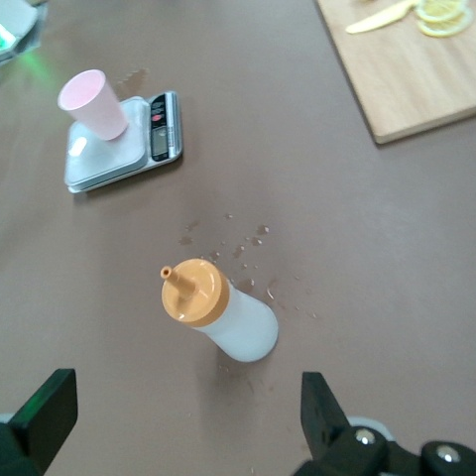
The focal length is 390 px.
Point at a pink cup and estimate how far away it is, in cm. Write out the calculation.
Location: (88, 98)
Opposite edges: (80, 122), (111, 90)
Apparent size = √((111 - 80)² + (122 - 90)²) = 45 px
True size ≈ 6.5 cm
Depth = focal length × true size / apparent size = 390 × 6.5 / 45 = 56.3 cm
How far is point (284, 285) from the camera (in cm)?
44.9
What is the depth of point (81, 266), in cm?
57.5
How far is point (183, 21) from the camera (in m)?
0.741
